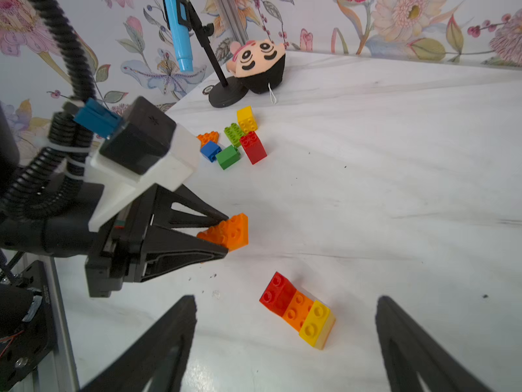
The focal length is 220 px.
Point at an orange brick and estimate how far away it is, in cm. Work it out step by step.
Position in the image: (299, 306)
Endpoints: (290, 324), (306, 296)
Span in the image = sqrt((306 - 290)^2 + (324 - 296)^2) = 32 px
True span: about 2.9 cm
Distance from the camera = focal length * true span / span in the image = 220 * 2.9 / 32 = 19.9 cm
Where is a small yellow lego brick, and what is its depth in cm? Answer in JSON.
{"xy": [319, 323], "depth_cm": 19.3}
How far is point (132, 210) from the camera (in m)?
0.169
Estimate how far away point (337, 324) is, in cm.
22.8
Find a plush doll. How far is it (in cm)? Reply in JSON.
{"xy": [256, 64], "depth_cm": 46.6}
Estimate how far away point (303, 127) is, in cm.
41.9
